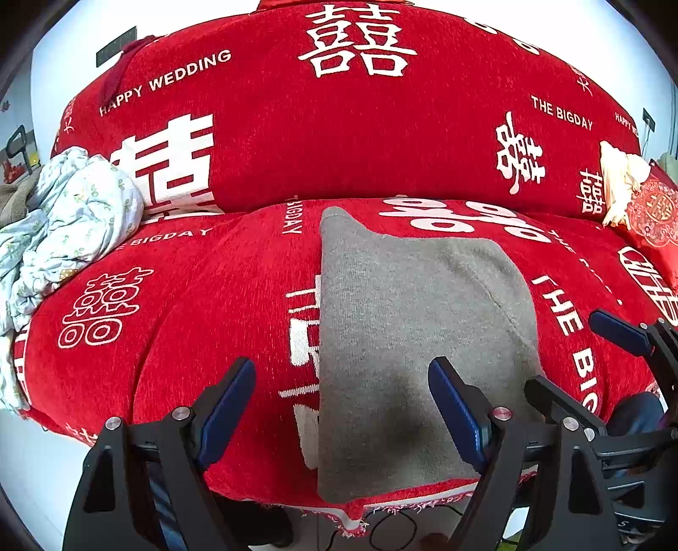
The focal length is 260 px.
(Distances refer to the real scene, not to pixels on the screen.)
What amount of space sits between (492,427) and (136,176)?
0.780m

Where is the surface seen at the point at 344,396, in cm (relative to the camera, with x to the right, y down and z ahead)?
(0.2, 6.8, 15.7)

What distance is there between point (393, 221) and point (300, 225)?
0.163 meters

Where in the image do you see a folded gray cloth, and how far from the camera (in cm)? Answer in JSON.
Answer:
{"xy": [407, 339], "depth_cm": 17.7}

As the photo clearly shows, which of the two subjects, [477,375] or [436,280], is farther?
[436,280]

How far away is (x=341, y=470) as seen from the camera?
136 millimetres

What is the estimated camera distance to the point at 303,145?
475 mm

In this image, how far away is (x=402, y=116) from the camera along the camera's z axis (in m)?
0.446

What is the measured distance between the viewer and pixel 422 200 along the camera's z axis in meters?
0.552

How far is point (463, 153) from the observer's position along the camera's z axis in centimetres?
47.6

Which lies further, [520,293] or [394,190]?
[394,190]

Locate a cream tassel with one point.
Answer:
(617,186)

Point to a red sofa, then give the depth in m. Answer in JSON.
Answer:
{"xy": [178, 339], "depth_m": 0.254}

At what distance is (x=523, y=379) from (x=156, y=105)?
85.0 cm

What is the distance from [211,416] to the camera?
0.072 metres

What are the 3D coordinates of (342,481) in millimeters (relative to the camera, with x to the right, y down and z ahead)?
(1, 123, 134)

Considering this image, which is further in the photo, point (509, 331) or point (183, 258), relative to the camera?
point (183, 258)

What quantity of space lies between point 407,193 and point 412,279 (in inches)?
15.84

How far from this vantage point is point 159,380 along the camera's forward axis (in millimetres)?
220

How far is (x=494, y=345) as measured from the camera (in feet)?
0.581
